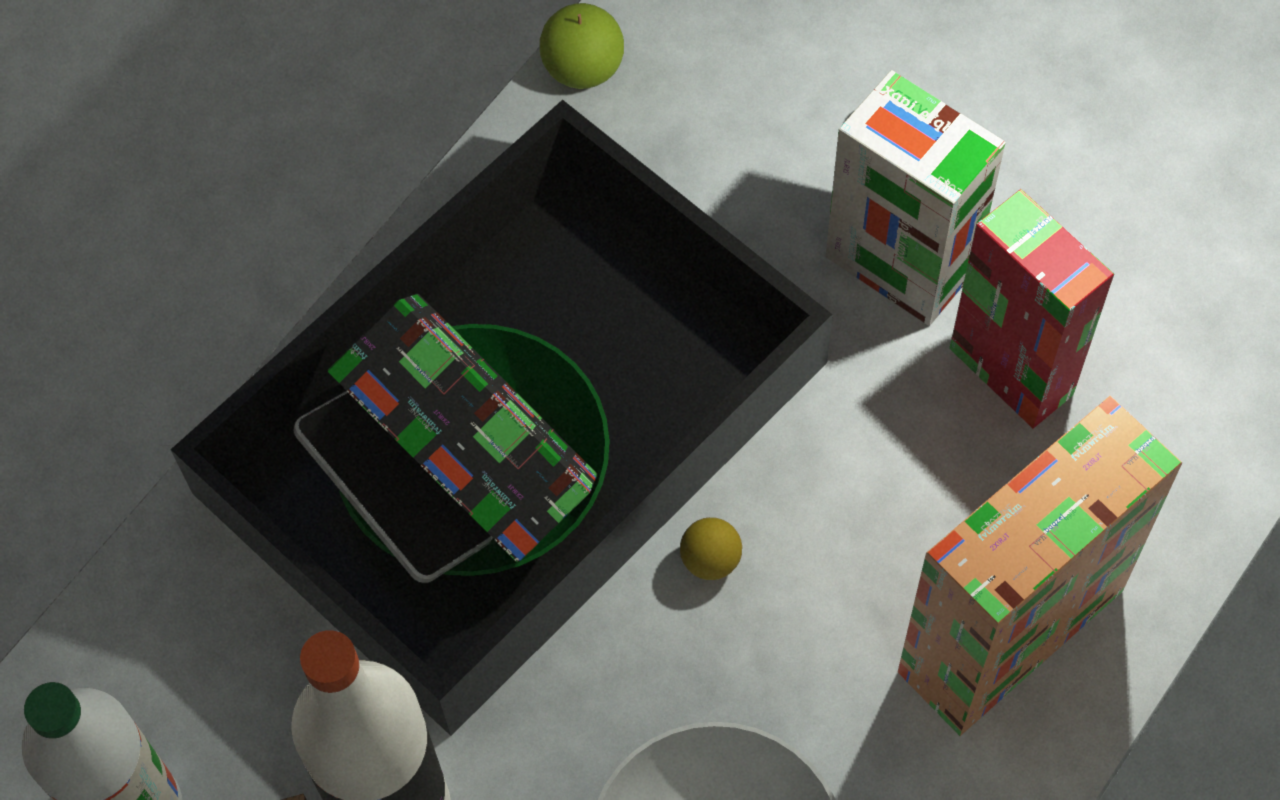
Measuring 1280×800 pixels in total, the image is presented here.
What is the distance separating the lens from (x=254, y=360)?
2.678 meters

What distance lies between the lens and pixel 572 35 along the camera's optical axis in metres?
1.711

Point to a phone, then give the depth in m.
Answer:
(390,489), 1.542 m

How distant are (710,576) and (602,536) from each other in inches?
3.47

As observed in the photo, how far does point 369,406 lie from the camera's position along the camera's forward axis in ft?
4.828

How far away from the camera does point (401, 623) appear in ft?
5.153

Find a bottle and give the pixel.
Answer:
(90, 748)

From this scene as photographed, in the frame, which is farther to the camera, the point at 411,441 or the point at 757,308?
the point at 757,308

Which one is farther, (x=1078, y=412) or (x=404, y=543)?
(x=1078, y=412)

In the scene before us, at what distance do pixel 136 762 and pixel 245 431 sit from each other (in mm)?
281

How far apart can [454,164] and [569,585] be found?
37.7cm

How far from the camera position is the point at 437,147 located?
279.9 centimetres

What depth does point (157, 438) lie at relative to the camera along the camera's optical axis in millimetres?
2637

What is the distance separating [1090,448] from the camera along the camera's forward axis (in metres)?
1.382

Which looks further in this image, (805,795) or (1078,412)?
(1078,412)

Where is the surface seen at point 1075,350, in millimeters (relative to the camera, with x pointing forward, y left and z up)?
(1549, -293, 33)

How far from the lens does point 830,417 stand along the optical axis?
5.362ft

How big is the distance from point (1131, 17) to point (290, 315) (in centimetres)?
123.3

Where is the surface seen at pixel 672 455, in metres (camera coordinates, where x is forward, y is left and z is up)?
(1.542, -0.022, -0.037)
